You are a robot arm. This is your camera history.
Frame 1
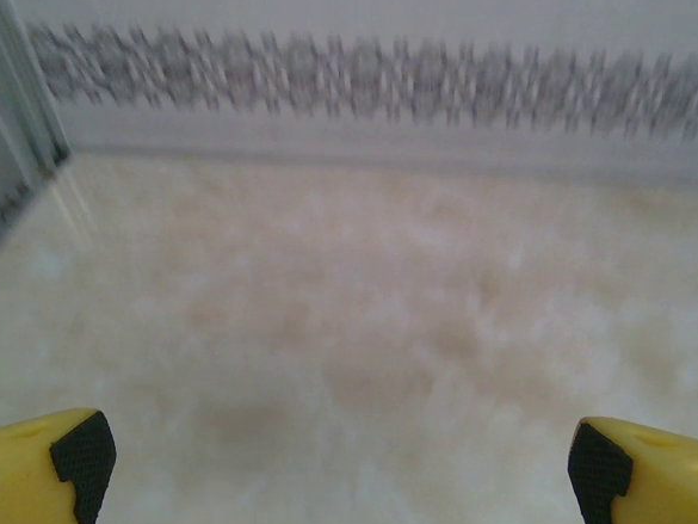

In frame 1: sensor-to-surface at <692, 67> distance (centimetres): 43.6
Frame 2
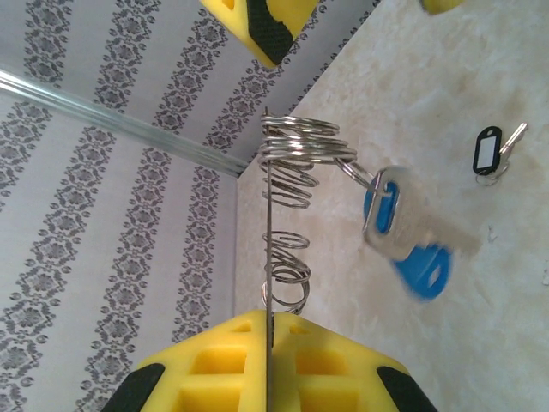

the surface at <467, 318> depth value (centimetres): 28.2
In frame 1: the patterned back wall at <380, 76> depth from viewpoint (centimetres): 44.5
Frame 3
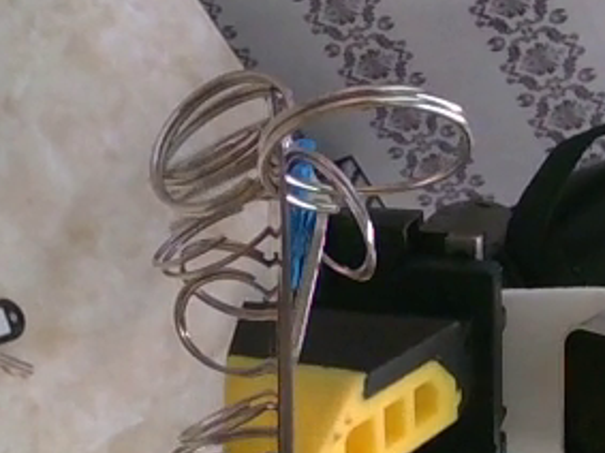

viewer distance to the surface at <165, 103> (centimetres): 60.2
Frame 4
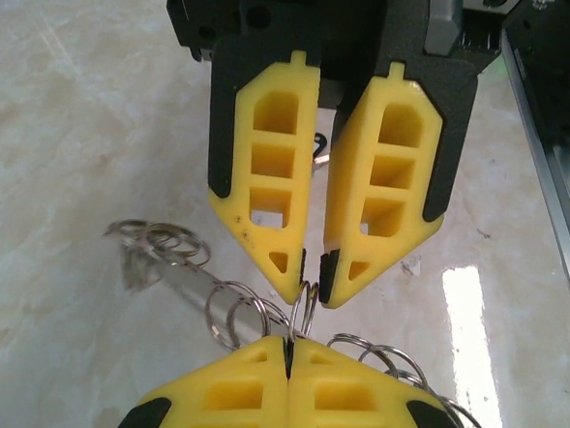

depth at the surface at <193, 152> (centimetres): 32.9
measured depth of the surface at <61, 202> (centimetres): 30.7
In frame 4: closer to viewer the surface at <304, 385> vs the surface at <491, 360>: surface at <304, 385>
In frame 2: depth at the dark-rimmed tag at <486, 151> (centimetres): 30.7
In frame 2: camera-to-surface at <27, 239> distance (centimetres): 58.7
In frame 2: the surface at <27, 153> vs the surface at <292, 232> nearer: surface at <292, 232>
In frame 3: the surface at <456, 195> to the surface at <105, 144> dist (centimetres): 40.0
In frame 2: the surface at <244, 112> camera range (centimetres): 80.3
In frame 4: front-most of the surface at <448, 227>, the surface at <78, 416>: surface at <78, 416>
